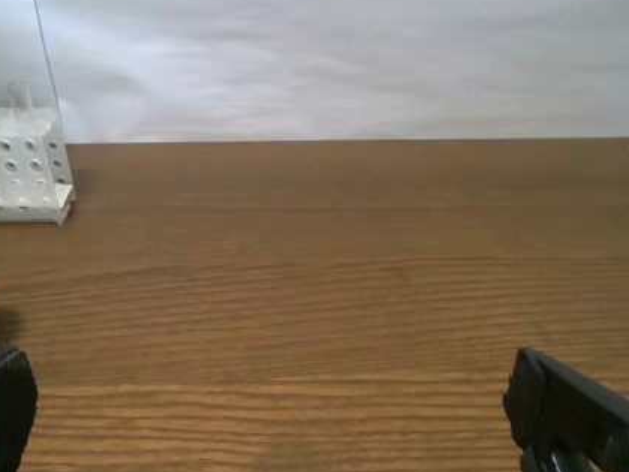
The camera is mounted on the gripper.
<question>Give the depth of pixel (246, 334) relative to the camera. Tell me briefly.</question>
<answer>Estimated at 13.3 inches.</answer>
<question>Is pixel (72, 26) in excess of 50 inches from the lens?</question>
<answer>nope</answer>
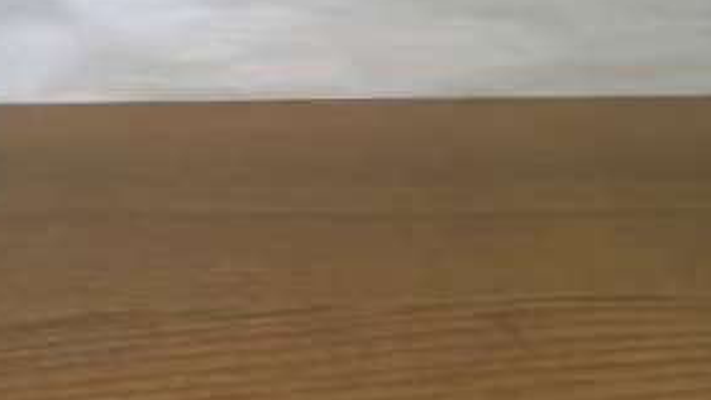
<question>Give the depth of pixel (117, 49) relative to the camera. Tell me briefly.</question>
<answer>Estimated at 23.4 inches.</answer>
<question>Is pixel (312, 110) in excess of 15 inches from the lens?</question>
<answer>yep</answer>
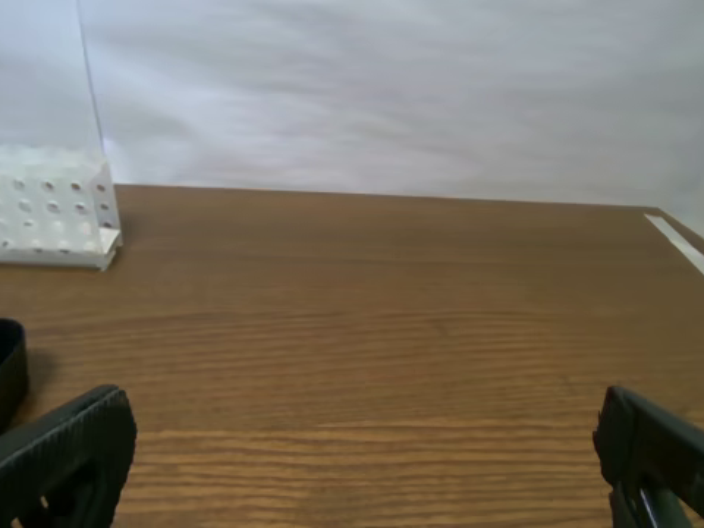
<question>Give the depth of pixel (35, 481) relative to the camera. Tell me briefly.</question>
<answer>Estimated at 2.8 inches.</answer>
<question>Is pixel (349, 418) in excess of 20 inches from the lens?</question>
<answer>nope</answer>
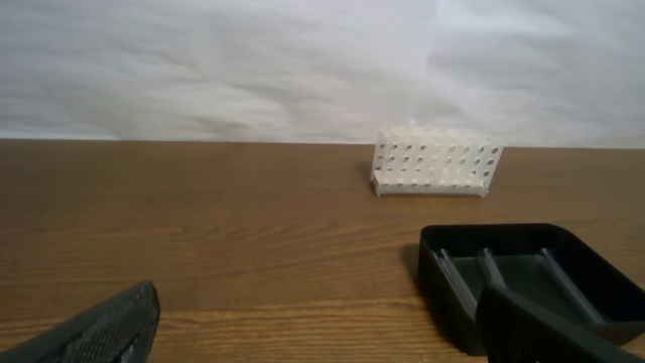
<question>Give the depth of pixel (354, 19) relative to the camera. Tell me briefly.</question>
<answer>Estimated at 21.2 inches.</answer>
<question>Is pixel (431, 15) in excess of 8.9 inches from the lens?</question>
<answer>yep</answer>
